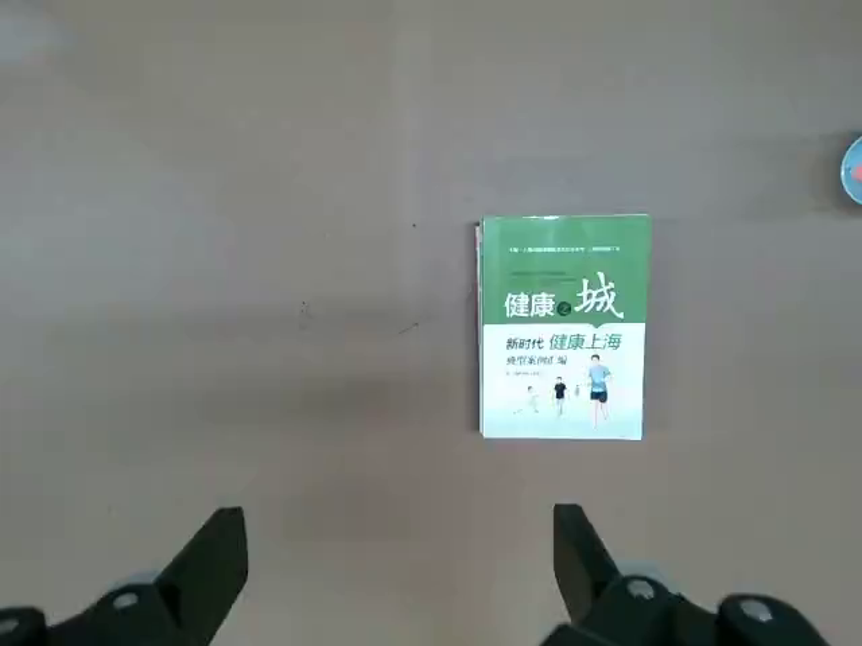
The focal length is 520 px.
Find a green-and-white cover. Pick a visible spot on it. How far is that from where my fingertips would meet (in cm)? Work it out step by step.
Where the fingertips would meet: pixel (404, 507), depth ≈ 15.6 cm
Green-and-white cover: pixel (563, 292), depth ≈ 55.0 cm
Ahead = object depth - fingertip depth = 55.0 - 15.6 = 39.4 cm
Right of the fingertips ≈ 14.6 cm
Down from the fingertips ≈ -8.9 cm
Total distance = √(ahead² + right² + down²) = √(39.4² + 14.6² + (-8.9)²) = 43.0 cm
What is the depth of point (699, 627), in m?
0.092
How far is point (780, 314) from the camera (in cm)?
58.4
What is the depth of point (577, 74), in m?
0.558
